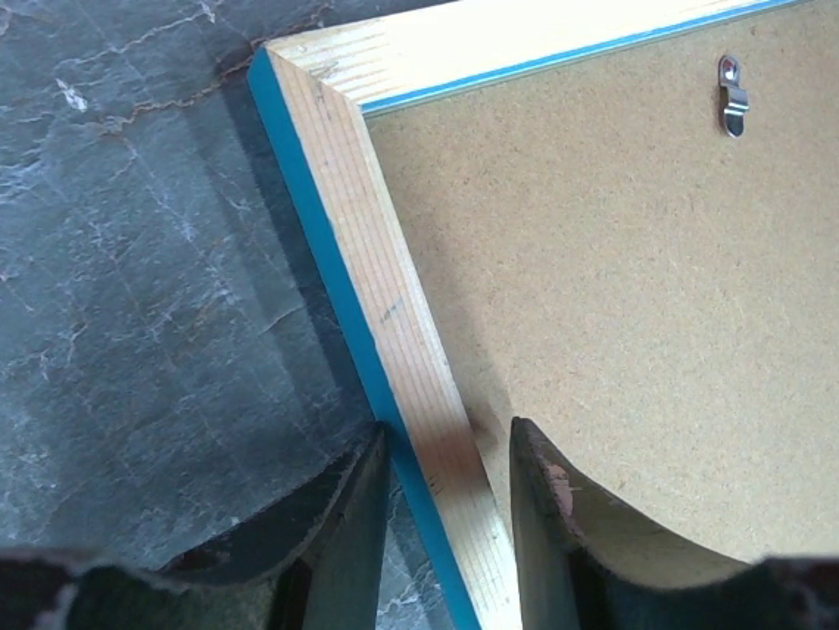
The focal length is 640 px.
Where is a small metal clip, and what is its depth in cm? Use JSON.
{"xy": [727, 66], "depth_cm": 18.0}
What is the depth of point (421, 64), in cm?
13.1
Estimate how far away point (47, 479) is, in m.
0.124
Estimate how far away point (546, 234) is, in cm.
15.8
